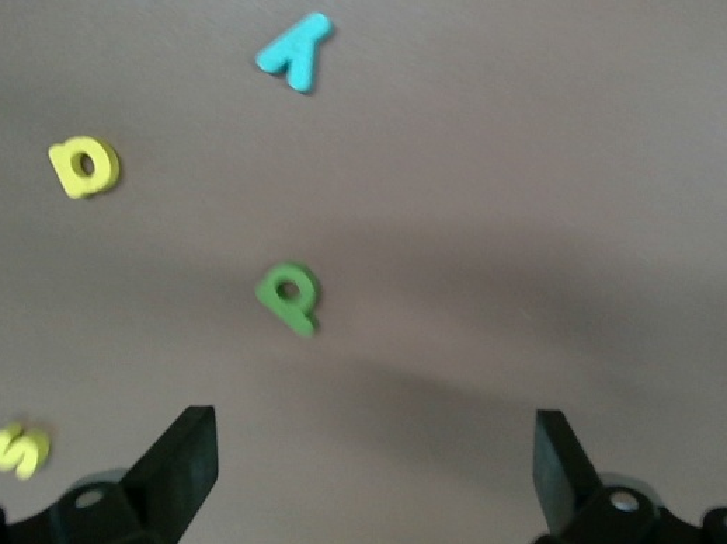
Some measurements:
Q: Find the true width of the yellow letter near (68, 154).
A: Around 28 mm.
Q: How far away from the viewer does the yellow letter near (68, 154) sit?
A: Around 238 mm.
